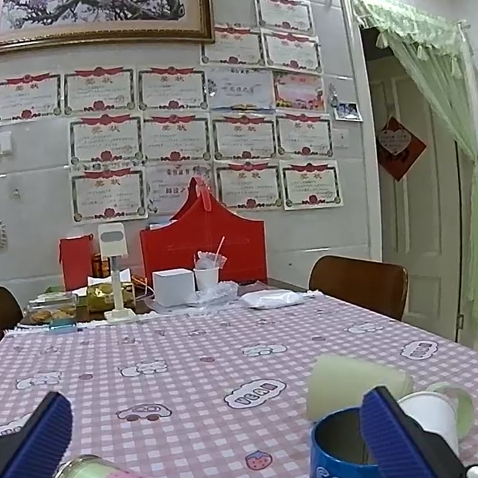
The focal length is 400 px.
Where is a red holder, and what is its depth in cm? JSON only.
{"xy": [202, 223], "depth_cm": 127.3}
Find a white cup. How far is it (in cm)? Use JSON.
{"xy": [205, 275], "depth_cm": 111.5}
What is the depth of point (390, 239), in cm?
244.1
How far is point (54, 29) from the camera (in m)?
1.21
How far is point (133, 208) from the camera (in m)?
1.42
